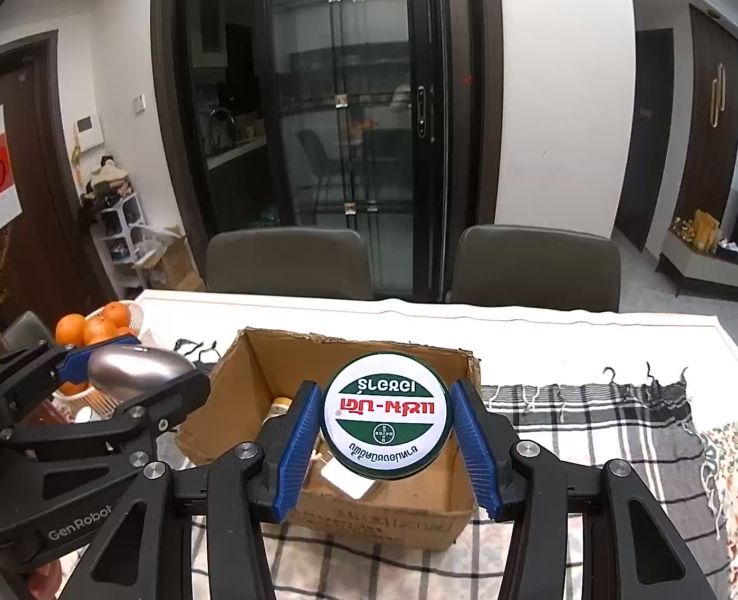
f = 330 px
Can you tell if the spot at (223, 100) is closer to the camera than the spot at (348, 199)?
No.
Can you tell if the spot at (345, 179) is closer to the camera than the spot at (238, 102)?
Yes.
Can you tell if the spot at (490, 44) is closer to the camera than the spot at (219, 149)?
Yes.
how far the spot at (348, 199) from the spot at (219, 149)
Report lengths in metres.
1.69
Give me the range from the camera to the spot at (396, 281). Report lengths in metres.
1.73
